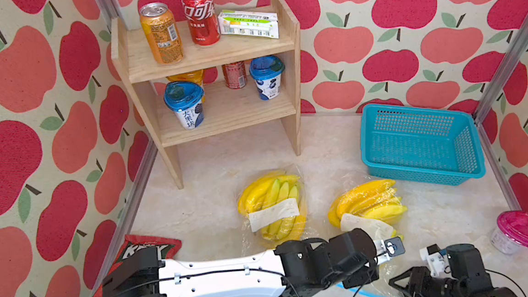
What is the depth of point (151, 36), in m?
0.669
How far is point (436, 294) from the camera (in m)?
0.718
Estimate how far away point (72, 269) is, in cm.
81.9
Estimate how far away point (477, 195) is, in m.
1.021
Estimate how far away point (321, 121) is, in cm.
122.7
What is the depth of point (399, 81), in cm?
117.4
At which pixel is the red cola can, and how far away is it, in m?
(198, 4), 0.703 m
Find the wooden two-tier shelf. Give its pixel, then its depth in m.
(198, 69), 0.748 m
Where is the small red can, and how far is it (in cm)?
(235, 73), 95.1 cm
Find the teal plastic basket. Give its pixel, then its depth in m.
(437, 147), 1.301 m
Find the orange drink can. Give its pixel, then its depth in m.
(160, 26), 0.659 m
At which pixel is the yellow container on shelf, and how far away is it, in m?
(196, 76), 0.892 m
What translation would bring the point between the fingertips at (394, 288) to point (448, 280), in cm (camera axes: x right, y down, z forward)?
9.0, -5.7, -9.8
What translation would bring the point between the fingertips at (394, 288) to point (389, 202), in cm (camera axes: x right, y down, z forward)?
0.9, -19.6, 7.9
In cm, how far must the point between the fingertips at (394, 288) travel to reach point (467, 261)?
22.1
